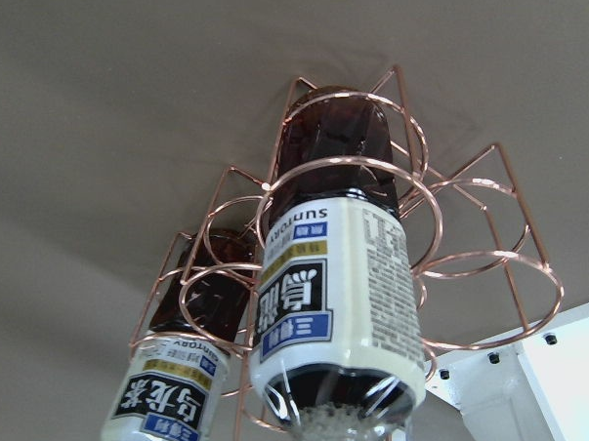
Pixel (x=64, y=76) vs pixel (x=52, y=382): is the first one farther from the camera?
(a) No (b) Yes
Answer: (a)
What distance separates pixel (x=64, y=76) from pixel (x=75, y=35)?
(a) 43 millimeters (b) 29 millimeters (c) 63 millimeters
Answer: (b)
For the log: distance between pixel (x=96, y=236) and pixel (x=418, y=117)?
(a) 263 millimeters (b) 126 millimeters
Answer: (a)
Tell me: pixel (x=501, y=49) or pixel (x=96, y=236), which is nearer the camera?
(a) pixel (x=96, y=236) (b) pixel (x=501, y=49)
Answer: (b)
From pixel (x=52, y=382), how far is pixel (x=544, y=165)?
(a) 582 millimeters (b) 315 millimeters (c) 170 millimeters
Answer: (a)
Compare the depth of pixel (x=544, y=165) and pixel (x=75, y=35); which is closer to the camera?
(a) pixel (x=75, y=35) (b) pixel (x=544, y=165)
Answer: (a)
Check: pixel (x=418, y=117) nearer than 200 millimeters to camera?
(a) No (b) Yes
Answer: (a)
